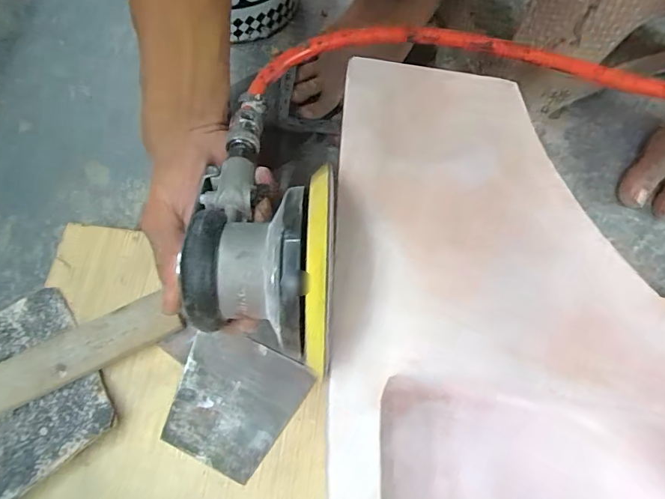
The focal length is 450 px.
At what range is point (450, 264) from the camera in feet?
0.864

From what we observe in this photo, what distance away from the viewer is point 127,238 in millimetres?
401

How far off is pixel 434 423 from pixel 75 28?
59.6 centimetres

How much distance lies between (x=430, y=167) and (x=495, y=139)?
45 mm

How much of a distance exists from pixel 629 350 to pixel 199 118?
291mm

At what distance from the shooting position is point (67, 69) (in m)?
0.515

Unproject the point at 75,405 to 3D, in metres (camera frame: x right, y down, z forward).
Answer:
(-0.205, 0.124, 0.343)

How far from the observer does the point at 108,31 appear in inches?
21.19

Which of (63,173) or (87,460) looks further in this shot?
(63,173)

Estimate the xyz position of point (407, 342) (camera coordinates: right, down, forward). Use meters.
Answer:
(0.039, 0.049, 0.244)

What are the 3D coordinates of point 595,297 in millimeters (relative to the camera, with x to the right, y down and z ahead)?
(141, 26, 260)

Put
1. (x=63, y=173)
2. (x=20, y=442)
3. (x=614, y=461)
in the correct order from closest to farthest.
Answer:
(x=614, y=461) → (x=20, y=442) → (x=63, y=173)

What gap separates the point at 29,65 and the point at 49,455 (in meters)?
0.435

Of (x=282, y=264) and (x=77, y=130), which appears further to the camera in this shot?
(x=77, y=130)

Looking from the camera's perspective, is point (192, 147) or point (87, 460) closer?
point (192, 147)

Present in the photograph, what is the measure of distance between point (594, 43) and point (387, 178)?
0.887 ft

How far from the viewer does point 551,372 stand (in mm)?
244

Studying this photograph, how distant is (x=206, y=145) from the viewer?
0.310m

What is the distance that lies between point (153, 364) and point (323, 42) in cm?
29.6

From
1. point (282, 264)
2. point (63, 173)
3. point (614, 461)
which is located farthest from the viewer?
point (63, 173)

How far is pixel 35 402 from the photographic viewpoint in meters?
0.345

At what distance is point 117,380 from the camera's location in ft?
1.171

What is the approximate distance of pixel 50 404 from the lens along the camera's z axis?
1.131ft
